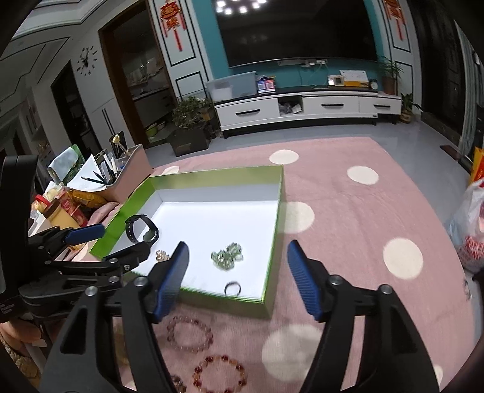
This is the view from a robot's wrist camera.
Query: Should a rope on the black wristband be pulled leftwards to centre it in the frame?
Result: no
Query: I want a half-size crop that includes the black wristband. Which half do I discard, right or left?
Result: right
